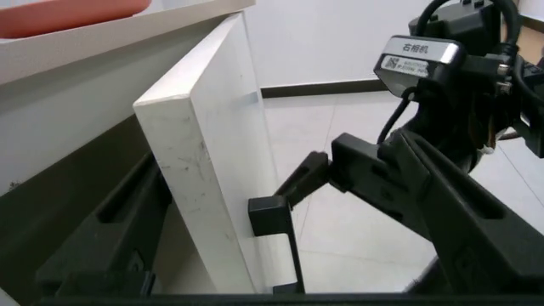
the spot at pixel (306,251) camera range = 928 mm
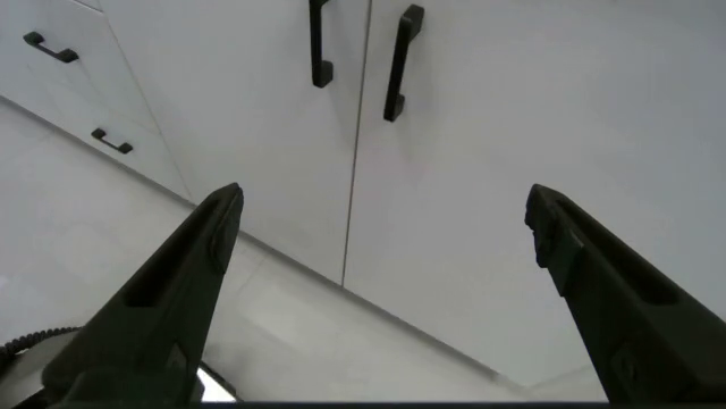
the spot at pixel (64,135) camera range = 1055 mm
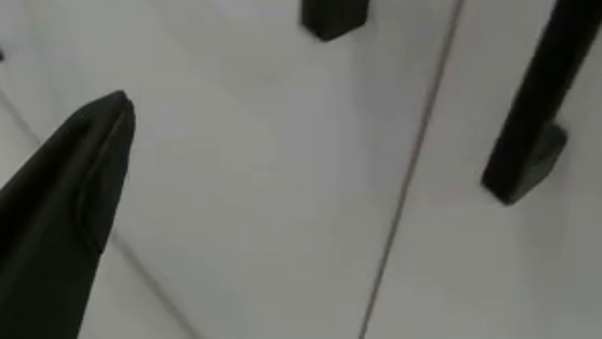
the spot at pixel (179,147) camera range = 399 mm
